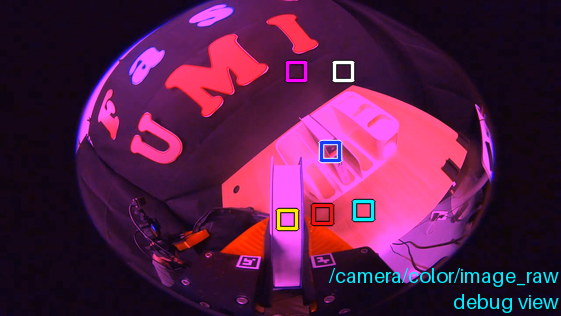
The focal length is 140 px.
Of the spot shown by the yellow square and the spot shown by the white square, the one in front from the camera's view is the spot shown by the yellow square.
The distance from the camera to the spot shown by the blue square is 30.2 cm.
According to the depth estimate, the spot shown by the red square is 44.7 cm from the camera.
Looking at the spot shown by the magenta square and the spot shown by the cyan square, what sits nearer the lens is the spot shown by the cyan square.
